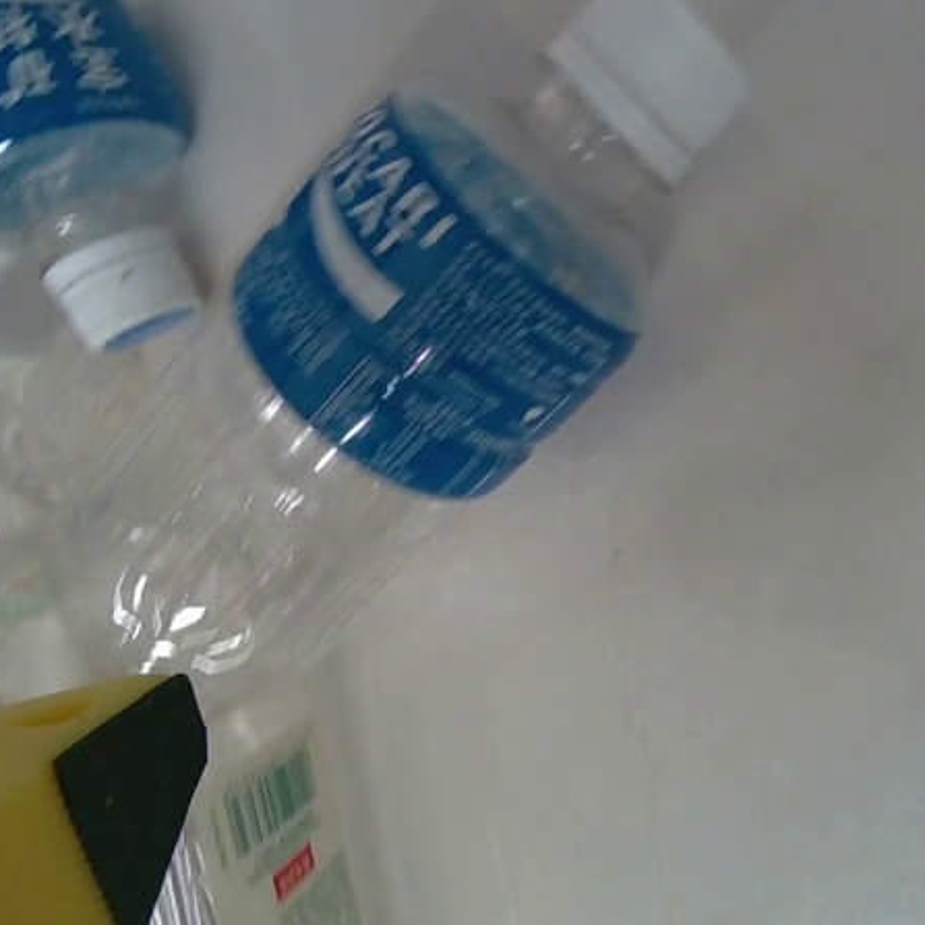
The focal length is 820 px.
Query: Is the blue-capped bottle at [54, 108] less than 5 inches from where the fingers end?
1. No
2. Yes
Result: 1.
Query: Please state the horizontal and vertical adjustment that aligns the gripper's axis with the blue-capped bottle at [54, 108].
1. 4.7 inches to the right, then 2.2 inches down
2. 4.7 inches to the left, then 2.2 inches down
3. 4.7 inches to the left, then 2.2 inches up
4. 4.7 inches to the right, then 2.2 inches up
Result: 3.
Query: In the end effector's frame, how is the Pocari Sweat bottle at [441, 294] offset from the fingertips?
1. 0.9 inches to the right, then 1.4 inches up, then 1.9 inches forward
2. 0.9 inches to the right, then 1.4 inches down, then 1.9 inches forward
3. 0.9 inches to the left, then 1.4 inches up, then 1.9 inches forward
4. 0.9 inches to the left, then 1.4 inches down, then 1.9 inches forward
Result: 3.
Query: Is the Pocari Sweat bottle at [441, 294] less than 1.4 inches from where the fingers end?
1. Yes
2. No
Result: 2.
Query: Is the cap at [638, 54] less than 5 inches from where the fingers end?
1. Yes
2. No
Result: 1.
